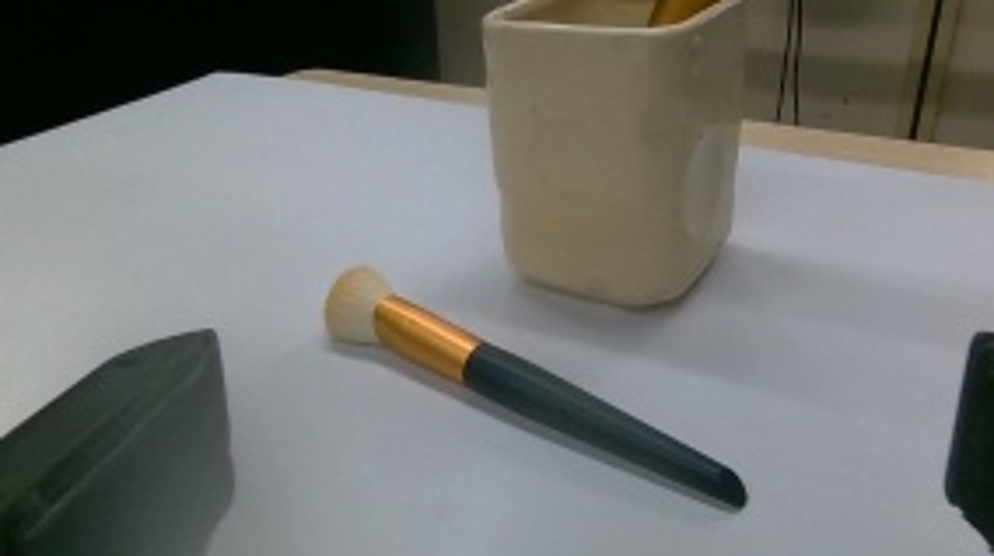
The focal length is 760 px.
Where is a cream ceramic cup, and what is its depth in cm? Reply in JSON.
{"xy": [610, 89], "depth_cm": 25.1}
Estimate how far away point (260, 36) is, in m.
1.28
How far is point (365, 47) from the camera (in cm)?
139.6
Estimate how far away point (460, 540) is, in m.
0.21
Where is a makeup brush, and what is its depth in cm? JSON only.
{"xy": [376, 316], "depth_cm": 28.0}
